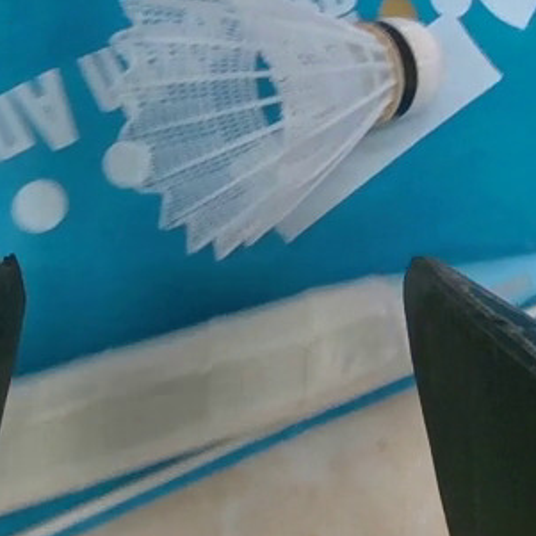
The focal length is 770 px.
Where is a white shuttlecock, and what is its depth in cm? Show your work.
Location: (260, 82)
Opposite edges: (228, 254), (291, 2)
Size in pixels = √((291 - 228)² + (254 - 2)²) = 260 px
Actual size ≈ 6.6 cm
Distance from the camera = focal length · actual size / size in pixels = 770 · 6.6 / 260 = 19.5 cm
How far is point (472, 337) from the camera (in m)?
0.109
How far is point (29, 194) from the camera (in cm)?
18.3
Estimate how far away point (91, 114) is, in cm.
18.9
